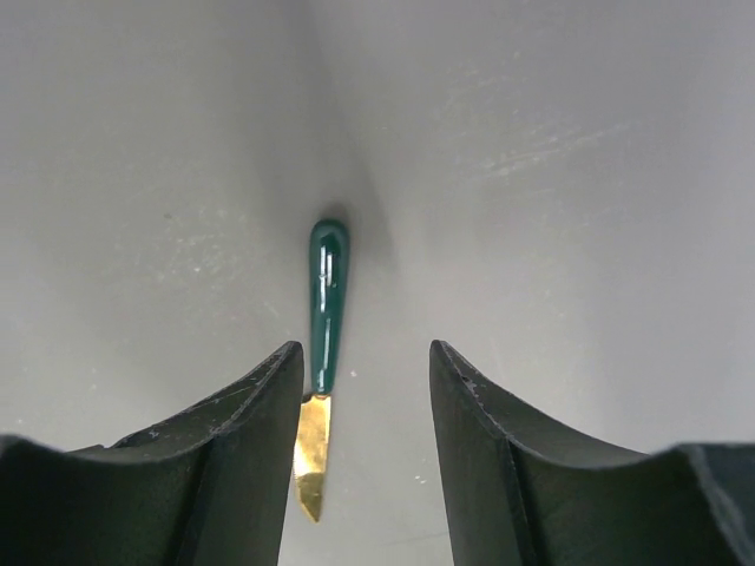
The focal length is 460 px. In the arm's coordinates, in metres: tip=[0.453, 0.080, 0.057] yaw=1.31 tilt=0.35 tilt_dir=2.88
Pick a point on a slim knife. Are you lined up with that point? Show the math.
Slim knife: at (328, 241)
Spot straight below the gripper: (367, 290)
Error right in the picture ≈ -0.013 m
Error up in the picture ≈ 0.026 m
Picture right, in the arm's axes = (cos(yaw), sin(yaw)) = (cos(1.31), sin(1.31)) = (0.258, 0.966)
Picture up, in the arm's axes = (-sin(yaw), cos(yaw)) = (-0.966, 0.258)
Move = error right × picture right + error up × picture up = -0.013 × (0.258, 0.966) + 0.026 × (-0.966, 0.258) = (-0.028, -0.006) m
Target = tip + move = (0.453, 0.080) + (-0.028, -0.006) = (0.425, 0.074) m
Distance to move = √((-0.028)² + (-0.006)²) = 0.029 m
Lined up (within 0.02 m)? 0.029 ≥ 0.02, so no
